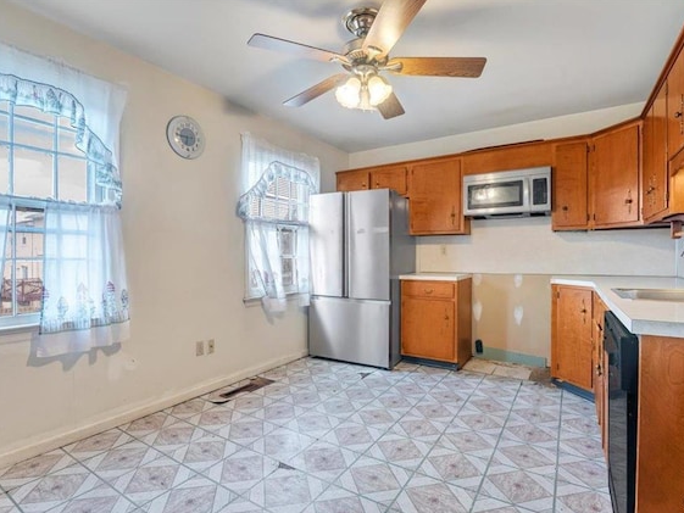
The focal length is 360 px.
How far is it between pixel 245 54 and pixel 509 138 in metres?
2.75

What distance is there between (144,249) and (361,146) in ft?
9.53

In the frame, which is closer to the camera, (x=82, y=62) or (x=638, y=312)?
(x=638, y=312)

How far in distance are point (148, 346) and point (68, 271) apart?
748 millimetres

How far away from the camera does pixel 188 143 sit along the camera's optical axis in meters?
2.80

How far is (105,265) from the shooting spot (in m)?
2.22

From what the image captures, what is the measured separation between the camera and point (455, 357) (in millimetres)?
3474

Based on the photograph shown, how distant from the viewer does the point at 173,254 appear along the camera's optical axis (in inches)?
106

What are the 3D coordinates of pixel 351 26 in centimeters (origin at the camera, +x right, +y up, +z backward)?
(5, 128, -203)

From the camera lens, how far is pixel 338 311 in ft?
12.4

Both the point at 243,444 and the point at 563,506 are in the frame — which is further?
the point at 243,444

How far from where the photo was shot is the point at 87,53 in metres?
2.22

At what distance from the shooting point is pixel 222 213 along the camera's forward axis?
3076 millimetres

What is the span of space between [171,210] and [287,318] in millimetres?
1595

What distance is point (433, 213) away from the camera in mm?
3883

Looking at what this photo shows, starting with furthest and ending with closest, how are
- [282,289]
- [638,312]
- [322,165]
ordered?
[322,165], [282,289], [638,312]

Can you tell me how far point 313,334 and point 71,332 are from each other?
227cm

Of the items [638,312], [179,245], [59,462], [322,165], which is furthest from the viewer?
[322,165]

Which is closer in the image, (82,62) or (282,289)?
(82,62)

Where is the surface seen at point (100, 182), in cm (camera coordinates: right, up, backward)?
(-150, 46, -224)

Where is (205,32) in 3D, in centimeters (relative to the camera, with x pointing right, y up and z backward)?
(-82, 135, -217)

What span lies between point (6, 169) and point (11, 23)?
0.79 meters

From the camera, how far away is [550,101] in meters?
3.19
